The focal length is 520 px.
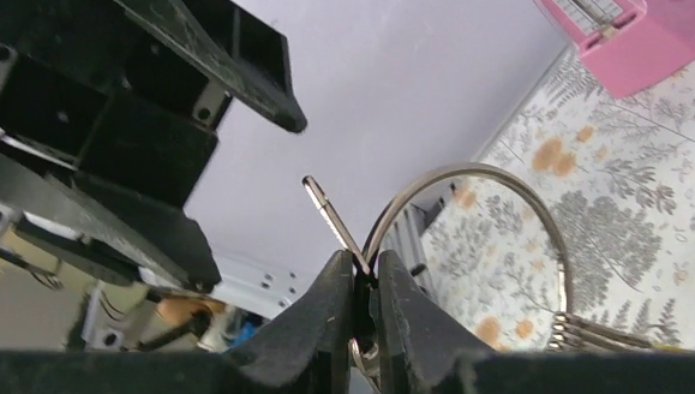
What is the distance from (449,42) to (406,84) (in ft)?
0.289

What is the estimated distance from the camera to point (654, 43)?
46.2cm

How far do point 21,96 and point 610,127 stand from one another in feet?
1.659

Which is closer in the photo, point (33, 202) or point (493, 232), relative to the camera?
point (33, 202)

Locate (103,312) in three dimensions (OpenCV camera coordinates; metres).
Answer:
(-0.415, 0.198, 0.901)

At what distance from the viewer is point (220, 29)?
0.687 ft

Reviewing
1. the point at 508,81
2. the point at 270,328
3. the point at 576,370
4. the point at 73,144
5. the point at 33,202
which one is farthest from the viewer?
the point at 508,81

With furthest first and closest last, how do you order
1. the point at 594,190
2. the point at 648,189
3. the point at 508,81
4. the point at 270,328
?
1. the point at 508,81
2. the point at 594,190
3. the point at 648,189
4. the point at 270,328

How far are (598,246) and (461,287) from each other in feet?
0.652

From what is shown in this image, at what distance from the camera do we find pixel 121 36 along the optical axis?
0.698 ft

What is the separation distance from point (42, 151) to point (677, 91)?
0.497 meters

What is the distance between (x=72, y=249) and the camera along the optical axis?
1.737 feet

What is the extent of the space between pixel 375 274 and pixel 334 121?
70.8 cm

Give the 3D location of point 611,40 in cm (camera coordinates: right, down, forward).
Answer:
(25.0, -14.8, 47.7)

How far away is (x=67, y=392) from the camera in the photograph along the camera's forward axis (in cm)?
3.3

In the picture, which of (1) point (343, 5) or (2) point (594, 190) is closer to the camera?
(2) point (594, 190)

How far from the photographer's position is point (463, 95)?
31.48 inches

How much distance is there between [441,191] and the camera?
85.5 cm

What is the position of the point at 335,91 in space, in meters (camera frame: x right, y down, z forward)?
(-0.017, -0.160, 0.792)

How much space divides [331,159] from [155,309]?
0.431m

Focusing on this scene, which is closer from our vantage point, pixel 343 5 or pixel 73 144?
pixel 73 144

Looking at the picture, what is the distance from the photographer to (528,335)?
1.594 feet

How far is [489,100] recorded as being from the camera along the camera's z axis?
80.5 centimetres
